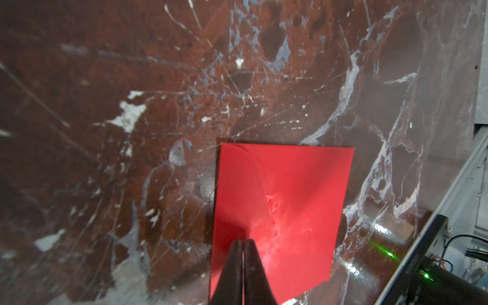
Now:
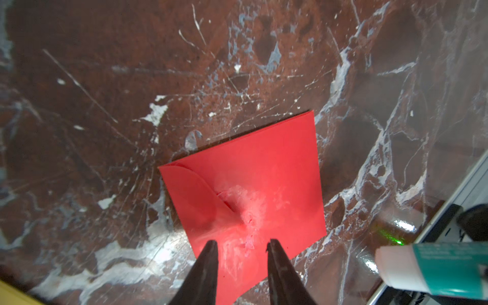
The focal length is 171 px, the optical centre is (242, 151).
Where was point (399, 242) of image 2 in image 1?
[393, 256]
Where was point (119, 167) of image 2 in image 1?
[71, 190]
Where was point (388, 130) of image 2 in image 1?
[390, 142]
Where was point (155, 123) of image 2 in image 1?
[128, 129]
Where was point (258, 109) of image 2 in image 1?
[262, 115]
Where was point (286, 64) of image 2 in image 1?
[295, 64]
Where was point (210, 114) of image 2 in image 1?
[204, 119]
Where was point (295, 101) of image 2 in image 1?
[303, 107]
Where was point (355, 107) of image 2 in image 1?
[362, 116]
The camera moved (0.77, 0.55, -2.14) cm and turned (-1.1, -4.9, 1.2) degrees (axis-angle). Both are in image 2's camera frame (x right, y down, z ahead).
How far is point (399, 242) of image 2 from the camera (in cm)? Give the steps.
In image 1: (393, 256)
Lens distortion: small, but non-square pixels can throw off triangulation
Depth by eye ~ 22.6 cm
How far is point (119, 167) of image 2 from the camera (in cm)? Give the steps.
In image 1: (71, 190)
Lens distortion: small
Without the rotation = (71, 190) rotated by (1.1, 4.9, -1.2) degrees = (99, 187)
Shift in x = 99 - 119 = -20 px
Pixels from centre = 99 - 242 = -143 px
Depth = (focal length * move right - pixels from centre * move ahead) / shift = (171 * 0.77 - (-143) * (-2.14)) / (-20) = (131.67 - 306.02) / (-20) = -174.35 / (-20) = 8.7 cm
